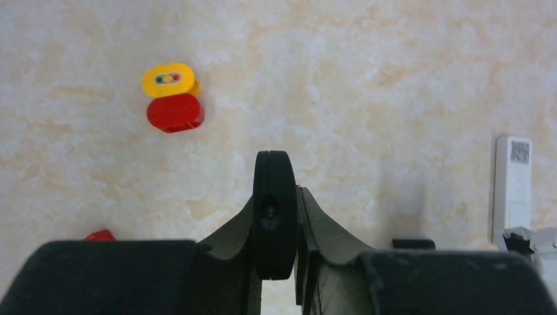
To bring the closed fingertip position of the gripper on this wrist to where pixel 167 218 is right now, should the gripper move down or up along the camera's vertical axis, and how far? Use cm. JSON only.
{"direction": "down", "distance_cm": 5.7}

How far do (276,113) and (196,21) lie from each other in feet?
0.551

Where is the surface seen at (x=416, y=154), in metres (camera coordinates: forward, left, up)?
(0.388, -0.183, 0.004)

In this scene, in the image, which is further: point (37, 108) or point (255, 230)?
point (37, 108)

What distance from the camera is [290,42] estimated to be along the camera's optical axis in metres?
0.392

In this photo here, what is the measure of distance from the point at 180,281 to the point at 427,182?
408mm

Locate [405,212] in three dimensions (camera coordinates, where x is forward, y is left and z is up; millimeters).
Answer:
(379, -164, -73)

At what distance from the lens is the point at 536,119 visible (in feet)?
1.334

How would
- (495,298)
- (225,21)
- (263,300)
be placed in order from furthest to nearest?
1. (225,21)
2. (263,300)
3. (495,298)

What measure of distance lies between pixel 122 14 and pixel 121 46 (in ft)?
0.147

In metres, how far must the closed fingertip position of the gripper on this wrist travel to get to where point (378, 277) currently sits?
0.110

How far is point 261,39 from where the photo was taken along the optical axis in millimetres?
390

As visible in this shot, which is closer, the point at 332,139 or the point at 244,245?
the point at 244,245

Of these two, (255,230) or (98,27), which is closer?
(255,230)

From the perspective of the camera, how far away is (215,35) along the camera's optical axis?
38.6 centimetres

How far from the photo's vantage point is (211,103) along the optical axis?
0.375m

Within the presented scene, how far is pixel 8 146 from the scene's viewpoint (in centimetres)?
35.1

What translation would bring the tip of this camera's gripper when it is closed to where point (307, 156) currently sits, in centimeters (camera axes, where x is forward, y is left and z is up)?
(22.8, -3.3, 2.1)

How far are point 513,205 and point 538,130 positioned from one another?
0.417ft

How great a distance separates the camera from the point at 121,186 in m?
0.356

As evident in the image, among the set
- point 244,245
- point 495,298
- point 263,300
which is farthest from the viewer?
point 263,300

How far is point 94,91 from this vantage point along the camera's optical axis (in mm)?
366

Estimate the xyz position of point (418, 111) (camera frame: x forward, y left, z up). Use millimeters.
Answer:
(395, -189, 65)

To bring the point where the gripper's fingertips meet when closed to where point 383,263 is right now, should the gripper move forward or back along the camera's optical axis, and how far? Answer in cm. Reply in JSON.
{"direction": "back", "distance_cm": 10.9}

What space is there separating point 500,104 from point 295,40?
0.310 m

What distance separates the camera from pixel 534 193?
39.4cm

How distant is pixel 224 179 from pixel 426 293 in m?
0.346
